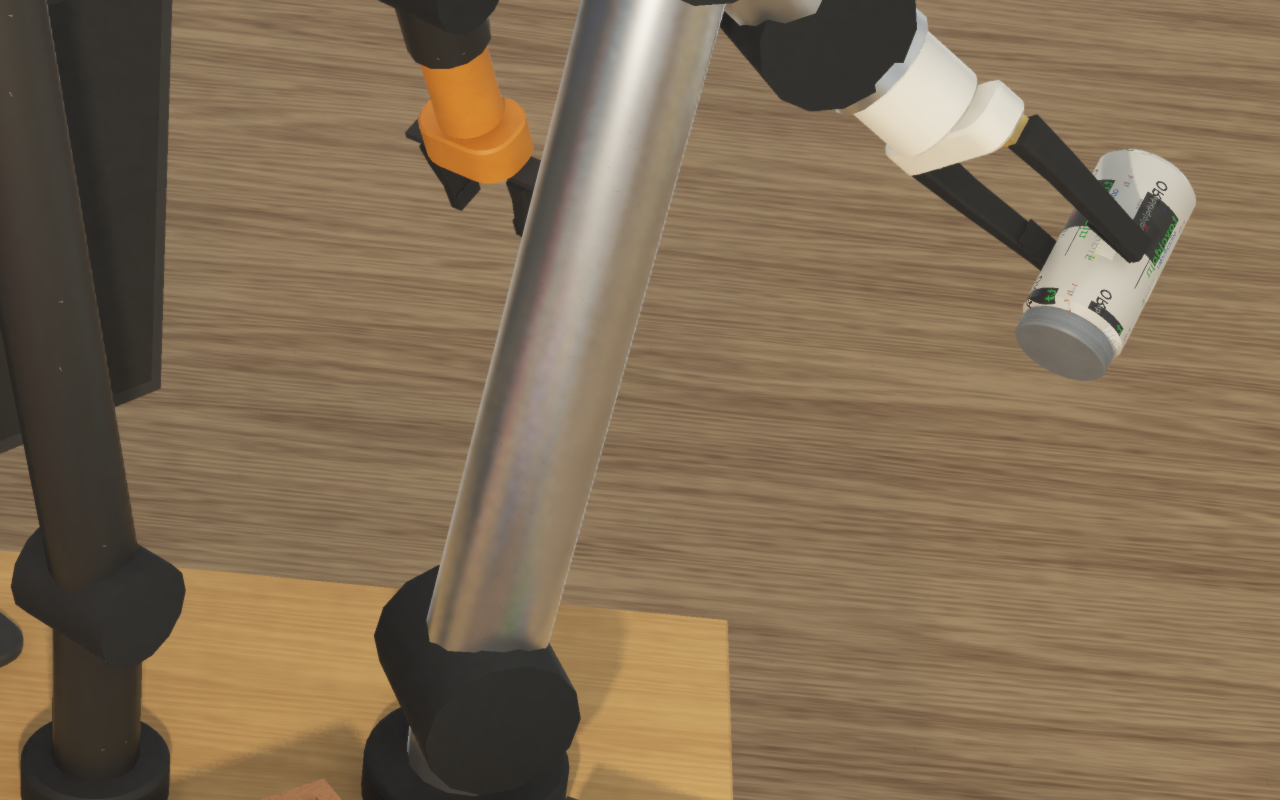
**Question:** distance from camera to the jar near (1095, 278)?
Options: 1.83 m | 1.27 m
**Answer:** 1.83 m

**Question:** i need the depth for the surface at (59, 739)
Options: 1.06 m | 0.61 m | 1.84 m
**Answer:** 1.84 m

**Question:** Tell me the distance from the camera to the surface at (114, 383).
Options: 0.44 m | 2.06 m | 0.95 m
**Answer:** 2.06 m

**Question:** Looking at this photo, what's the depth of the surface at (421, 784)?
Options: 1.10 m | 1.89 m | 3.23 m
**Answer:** 1.89 m

